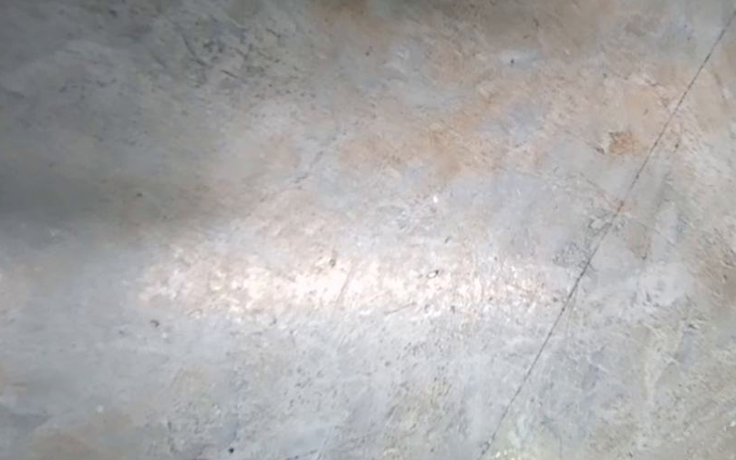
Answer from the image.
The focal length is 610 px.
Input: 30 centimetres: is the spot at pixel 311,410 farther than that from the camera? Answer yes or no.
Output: no
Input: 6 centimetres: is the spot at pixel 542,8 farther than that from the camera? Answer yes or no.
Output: yes
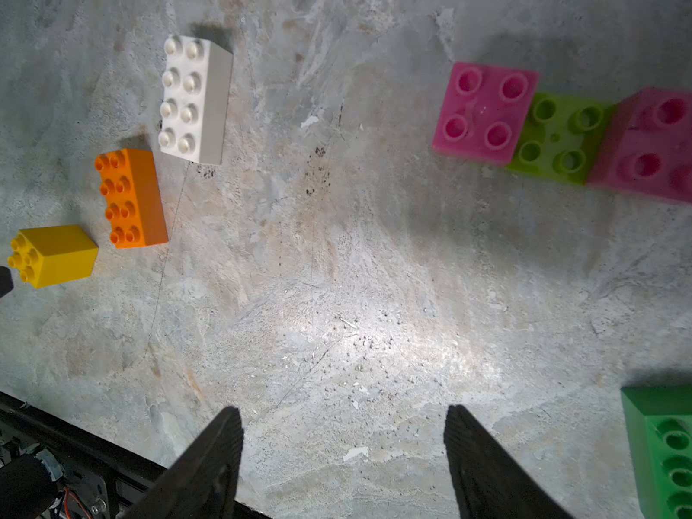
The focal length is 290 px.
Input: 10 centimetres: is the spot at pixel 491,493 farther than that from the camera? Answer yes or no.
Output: no
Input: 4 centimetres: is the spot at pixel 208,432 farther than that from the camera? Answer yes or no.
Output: yes
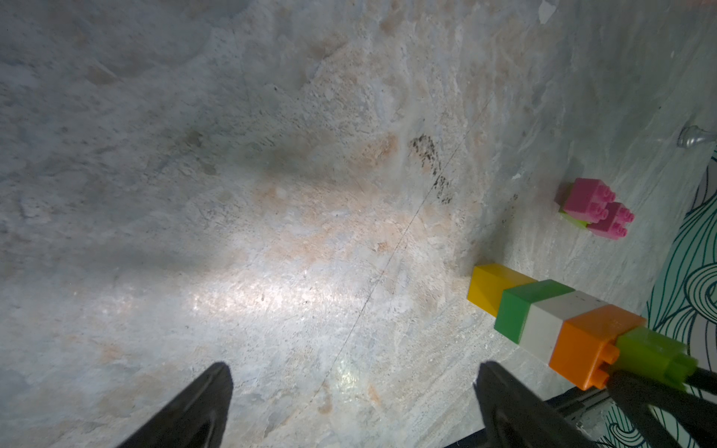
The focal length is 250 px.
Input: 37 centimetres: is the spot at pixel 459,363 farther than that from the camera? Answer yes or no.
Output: no
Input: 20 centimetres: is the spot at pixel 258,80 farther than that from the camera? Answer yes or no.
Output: no
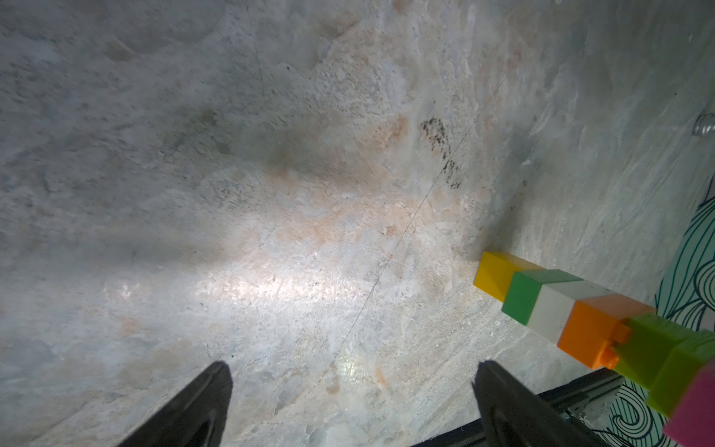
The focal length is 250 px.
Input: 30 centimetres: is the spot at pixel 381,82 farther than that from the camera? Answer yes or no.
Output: no
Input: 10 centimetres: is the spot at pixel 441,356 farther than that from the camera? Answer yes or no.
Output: yes
